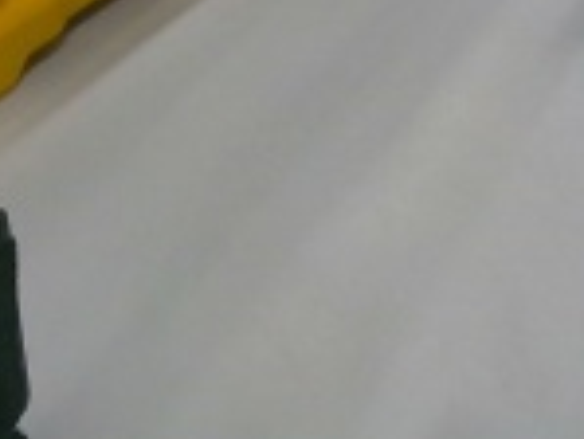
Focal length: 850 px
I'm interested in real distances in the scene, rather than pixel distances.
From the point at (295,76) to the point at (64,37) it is 9.1 cm.
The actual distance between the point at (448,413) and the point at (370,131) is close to 11.6 cm.
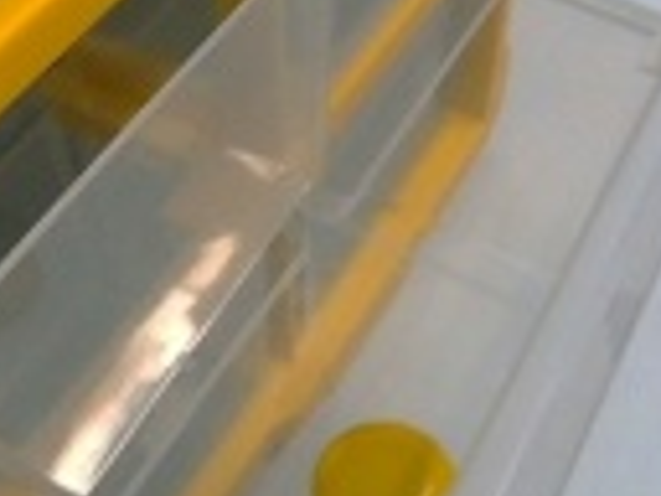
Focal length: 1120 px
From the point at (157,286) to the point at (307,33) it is 5.7 cm.
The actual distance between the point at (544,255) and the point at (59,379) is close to 10.3 cm.
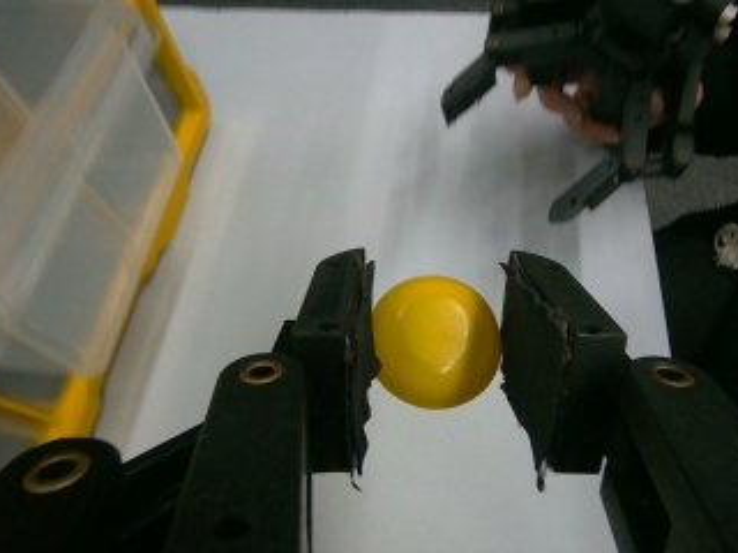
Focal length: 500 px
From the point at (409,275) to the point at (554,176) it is 13.7 cm.
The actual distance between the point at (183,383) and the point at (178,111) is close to 20.5 cm.
